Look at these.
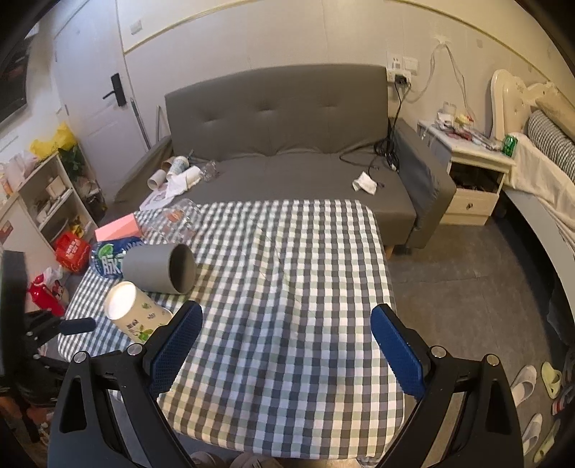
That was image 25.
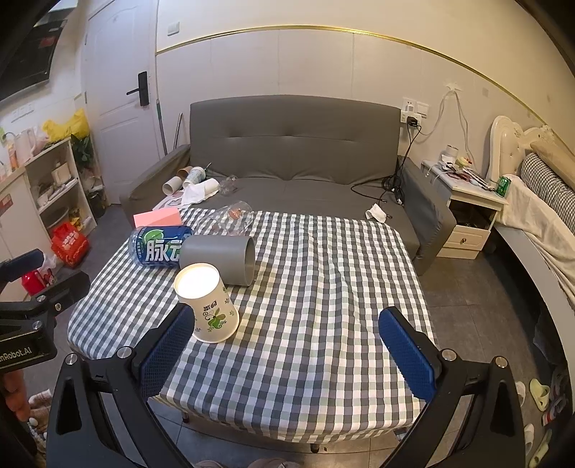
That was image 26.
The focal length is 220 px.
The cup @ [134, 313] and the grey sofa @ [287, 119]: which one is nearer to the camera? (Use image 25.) cup
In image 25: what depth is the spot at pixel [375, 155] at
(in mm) 947
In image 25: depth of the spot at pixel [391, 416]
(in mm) 155
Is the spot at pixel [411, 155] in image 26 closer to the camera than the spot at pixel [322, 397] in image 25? No.
